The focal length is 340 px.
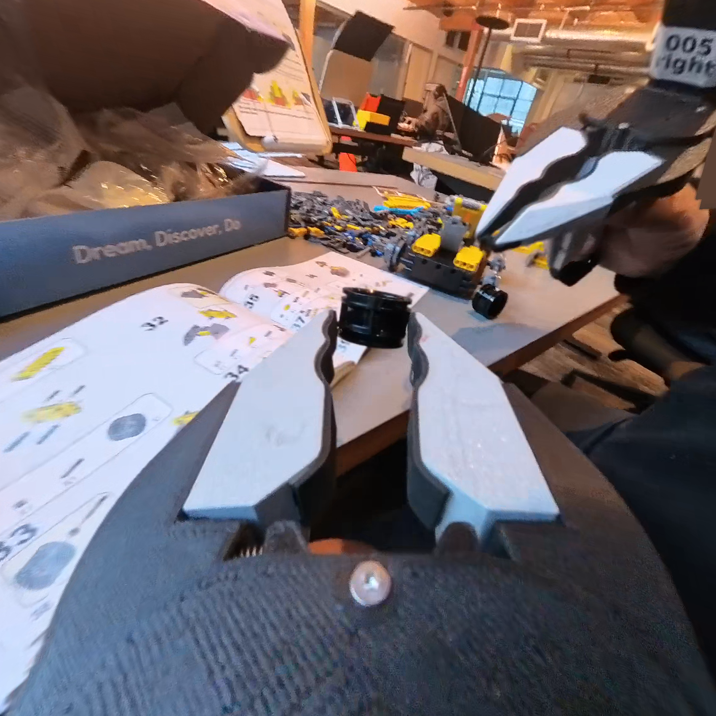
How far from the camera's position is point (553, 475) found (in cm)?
6.8

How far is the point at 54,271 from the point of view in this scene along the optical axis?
220mm

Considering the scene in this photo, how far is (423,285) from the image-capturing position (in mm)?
375

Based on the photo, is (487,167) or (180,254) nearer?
(180,254)

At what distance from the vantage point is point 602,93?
214 mm

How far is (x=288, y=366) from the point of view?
102mm

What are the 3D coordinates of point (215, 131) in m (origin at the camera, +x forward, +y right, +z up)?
(0.395, -0.165, 0.264)

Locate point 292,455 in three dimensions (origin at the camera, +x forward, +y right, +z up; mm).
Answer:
(75, -14, -21)

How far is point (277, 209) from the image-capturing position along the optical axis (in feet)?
1.264

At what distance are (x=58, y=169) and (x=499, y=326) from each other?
37.8 cm

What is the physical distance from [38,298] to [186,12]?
0.261 meters

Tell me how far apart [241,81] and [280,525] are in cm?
43.2

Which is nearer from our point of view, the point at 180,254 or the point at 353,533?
the point at 353,533

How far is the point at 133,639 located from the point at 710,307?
14.83 inches

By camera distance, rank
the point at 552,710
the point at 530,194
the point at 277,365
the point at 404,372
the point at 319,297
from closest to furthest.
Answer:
1. the point at 552,710
2. the point at 277,365
3. the point at 530,194
4. the point at 404,372
5. the point at 319,297

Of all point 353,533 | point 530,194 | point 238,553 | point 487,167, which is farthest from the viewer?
point 487,167

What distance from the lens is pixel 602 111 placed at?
0.202m

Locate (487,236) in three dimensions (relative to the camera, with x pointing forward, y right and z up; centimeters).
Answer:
(18.7, 7.4, 6.9)

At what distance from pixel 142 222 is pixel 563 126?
0.980ft

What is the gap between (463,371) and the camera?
97 mm

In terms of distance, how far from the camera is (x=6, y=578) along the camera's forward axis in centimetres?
11.2

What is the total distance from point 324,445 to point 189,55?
0.438m
